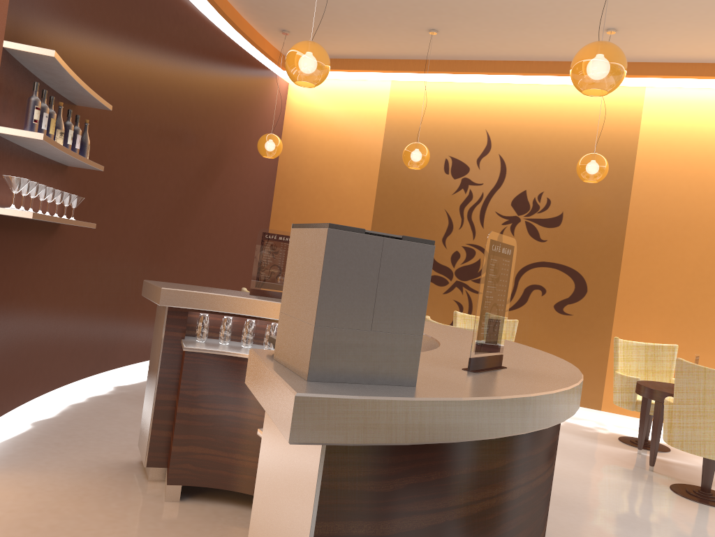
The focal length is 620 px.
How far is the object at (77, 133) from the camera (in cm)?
424.7
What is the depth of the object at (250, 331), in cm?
361.2
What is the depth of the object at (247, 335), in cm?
349.9
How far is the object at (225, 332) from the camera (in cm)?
349.8
